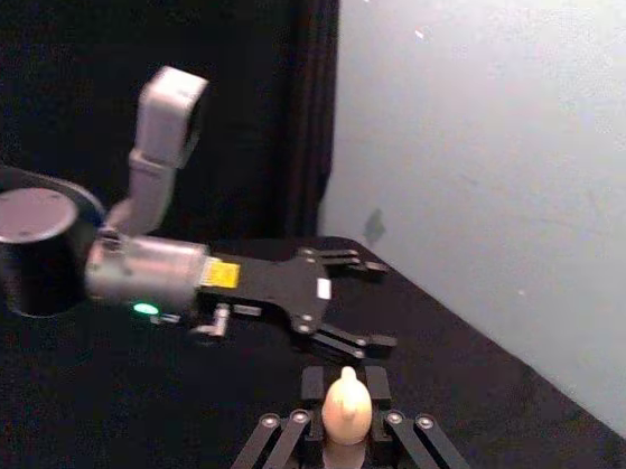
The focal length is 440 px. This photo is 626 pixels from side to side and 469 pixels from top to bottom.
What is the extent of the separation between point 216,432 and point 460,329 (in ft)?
1.124

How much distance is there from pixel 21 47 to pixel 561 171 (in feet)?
2.780

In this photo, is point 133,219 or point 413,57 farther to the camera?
point 413,57

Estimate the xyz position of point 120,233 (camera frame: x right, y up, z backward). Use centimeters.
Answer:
(-12.8, 0.1, -29.6)

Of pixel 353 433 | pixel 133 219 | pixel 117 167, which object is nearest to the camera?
pixel 353 433

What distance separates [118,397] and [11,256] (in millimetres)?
167

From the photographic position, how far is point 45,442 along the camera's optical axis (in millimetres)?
334

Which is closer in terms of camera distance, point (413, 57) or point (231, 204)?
point (413, 57)

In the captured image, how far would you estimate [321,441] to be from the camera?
12.9 centimetres

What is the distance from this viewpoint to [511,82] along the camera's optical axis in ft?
1.685

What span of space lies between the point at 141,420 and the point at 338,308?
0.298 meters

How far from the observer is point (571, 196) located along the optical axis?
44.9 cm

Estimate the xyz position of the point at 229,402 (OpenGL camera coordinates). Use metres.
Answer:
(-0.076, -0.152, -0.397)

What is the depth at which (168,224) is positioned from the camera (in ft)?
3.115

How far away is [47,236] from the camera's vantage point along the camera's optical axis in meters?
0.289

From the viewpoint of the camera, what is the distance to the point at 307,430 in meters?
0.131

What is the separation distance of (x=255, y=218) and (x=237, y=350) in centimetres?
56.9

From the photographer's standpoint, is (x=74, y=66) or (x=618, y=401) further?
(x=74, y=66)

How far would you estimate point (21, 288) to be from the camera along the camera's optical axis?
0.301 meters

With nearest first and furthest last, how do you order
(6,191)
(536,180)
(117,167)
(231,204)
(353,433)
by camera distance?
(353,433) < (6,191) < (536,180) < (117,167) < (231,204)

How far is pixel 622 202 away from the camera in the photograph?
15.88 inches

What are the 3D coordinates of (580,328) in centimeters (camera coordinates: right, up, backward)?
(27.7, -9.8, -44.5)

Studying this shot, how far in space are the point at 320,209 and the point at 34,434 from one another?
2.460 ft
